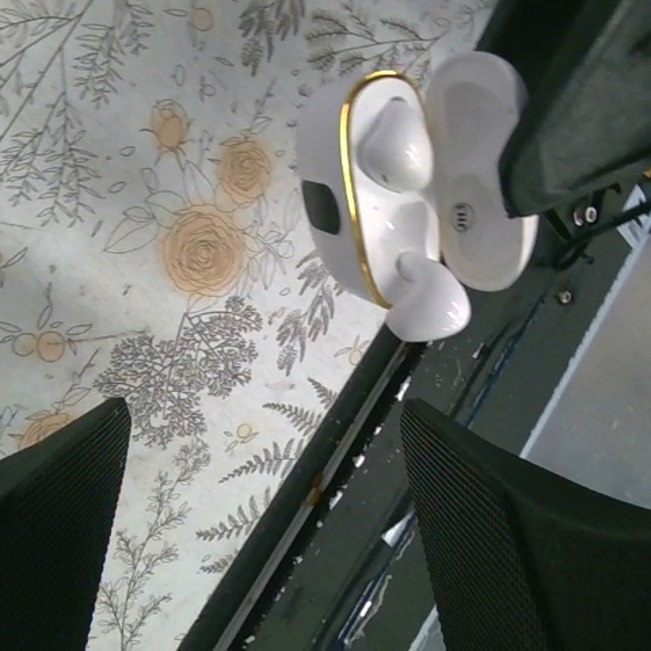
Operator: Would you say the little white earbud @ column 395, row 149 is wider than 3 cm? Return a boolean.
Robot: False
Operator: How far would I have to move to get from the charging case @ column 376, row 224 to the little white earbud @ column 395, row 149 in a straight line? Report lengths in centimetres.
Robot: Around 1.7 cm
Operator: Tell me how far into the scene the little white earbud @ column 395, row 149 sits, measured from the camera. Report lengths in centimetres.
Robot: Around 11.8 cm
